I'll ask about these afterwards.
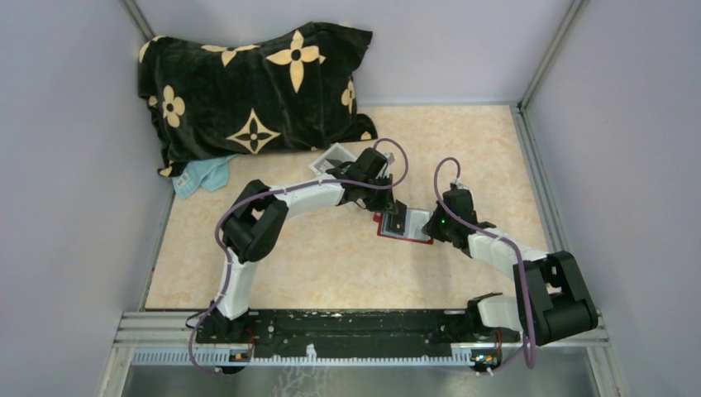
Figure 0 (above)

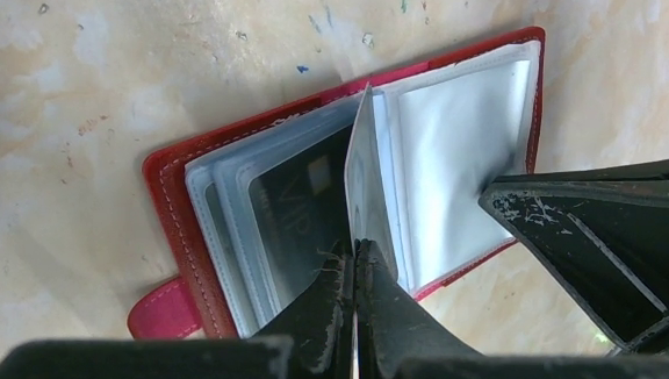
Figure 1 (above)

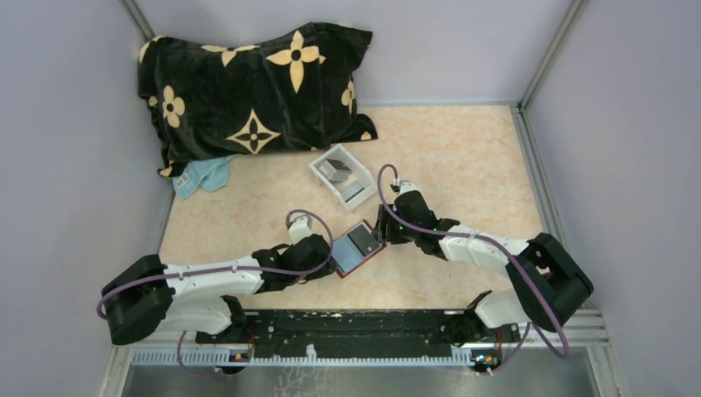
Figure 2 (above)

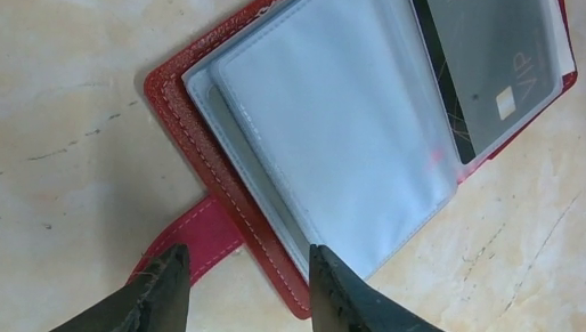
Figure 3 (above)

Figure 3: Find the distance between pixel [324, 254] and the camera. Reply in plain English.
From the lens, pixel [324, 254] is about 13.4 cm away.
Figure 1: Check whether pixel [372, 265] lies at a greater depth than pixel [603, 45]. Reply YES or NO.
NO
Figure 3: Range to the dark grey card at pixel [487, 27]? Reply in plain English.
Looking through the camera, the dark grey card at pixel [487, 27] is about 18.2 cm away.
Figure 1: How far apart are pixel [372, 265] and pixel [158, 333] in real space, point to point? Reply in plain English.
Straight-line distance, pixel [372, 265] to pixel [158, 333]: 7.7 cm.
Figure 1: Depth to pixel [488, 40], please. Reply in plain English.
The depth of pixel [488, 40] is 19.0 cm.
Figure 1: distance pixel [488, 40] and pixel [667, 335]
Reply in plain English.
The distance separating pixel [488, 40] and pixel [667, 335] is roughly 12.4 cm.
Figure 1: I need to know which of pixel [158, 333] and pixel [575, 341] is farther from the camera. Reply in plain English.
Of the two, pixel [158, 333] and pixel [575, 341], the farther is pixel [575, 341].
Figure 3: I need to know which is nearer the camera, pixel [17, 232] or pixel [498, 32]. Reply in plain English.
Between pixel [17, 232] and pixel [498, 32], the one closer to the camera is pixel [17, 232].
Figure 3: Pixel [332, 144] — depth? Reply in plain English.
The camera depth at pixel [332, 144] is 15.8 cm.
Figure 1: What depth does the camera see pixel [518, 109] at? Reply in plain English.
The camera's distance to pixel [518, 109] comes out to 20.2 cm.
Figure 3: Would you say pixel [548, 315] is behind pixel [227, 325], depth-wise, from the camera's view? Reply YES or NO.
YES
